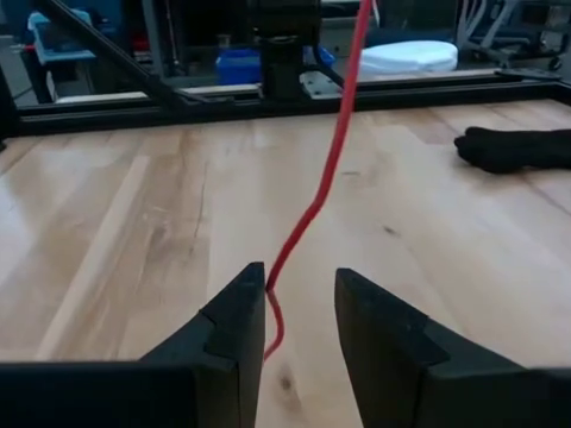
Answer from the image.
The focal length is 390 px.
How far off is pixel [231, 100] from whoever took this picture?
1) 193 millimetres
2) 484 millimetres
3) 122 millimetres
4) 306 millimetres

2

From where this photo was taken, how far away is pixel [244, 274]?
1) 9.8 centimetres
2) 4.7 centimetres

1

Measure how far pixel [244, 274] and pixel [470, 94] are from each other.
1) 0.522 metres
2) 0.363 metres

1

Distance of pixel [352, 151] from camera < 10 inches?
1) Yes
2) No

2

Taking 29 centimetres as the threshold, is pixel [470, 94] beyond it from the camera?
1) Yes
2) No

1

